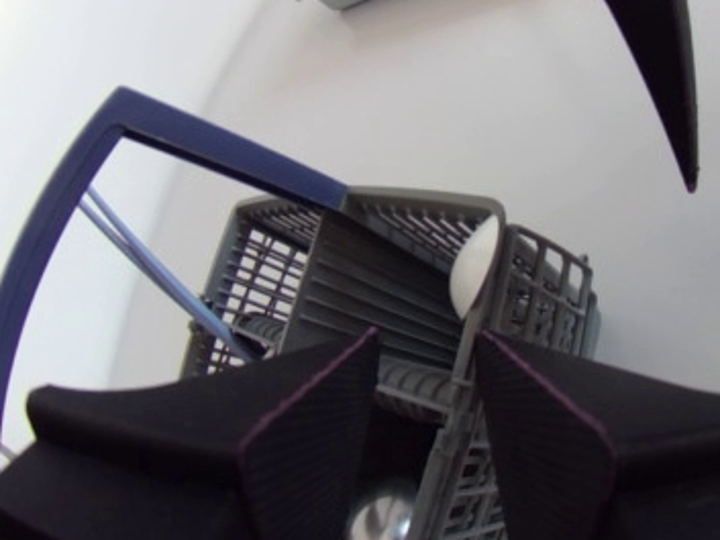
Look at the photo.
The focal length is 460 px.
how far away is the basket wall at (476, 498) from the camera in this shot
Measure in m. 0.12
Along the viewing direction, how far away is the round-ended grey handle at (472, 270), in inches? 5
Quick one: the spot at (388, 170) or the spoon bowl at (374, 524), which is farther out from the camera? spot at (388, 170)
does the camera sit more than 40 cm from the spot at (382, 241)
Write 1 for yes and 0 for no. 0
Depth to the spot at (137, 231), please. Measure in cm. 66
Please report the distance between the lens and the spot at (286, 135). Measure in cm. 46
